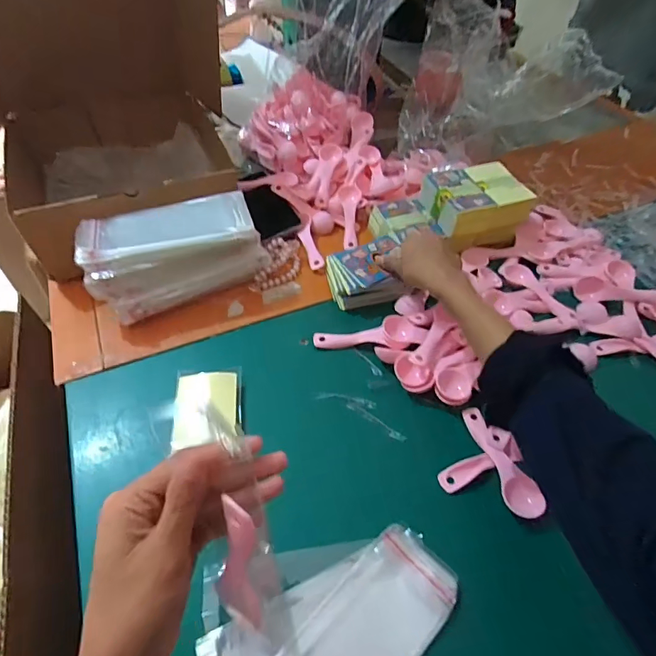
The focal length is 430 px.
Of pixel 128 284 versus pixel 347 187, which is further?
pixel 347 187

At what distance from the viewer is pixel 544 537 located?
34.5 centimetres

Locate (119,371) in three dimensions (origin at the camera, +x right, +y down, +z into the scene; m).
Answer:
(-0.227, 0.047, 0.467)

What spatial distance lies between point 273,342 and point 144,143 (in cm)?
44.8

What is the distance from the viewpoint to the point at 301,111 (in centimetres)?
67.6

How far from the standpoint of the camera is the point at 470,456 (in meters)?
0.417

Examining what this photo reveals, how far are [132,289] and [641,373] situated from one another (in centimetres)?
58.1

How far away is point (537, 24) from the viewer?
4.775 feet

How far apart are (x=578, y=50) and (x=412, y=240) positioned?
62.0cm

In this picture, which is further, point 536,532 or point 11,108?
point 11,108

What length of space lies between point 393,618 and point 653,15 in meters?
1.732

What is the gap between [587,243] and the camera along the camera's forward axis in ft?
1.973

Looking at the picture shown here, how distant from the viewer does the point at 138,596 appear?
19.7cm

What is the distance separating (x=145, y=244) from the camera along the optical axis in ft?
1.550

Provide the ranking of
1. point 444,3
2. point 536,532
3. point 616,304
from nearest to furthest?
point 536,532, point 616,304, point 444,3

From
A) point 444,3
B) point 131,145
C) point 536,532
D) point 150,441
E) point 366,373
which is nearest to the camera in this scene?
point 536,532

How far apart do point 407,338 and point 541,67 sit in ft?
2.324

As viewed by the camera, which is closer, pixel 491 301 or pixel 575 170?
pixel 491 301

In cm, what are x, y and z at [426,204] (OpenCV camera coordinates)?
(13.9, -17.4, 60.8)

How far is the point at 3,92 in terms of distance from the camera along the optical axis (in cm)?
57.0

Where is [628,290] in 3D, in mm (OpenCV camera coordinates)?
(384, -48, 548)

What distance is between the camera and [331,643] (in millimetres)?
318

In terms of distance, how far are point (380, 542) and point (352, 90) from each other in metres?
0.662
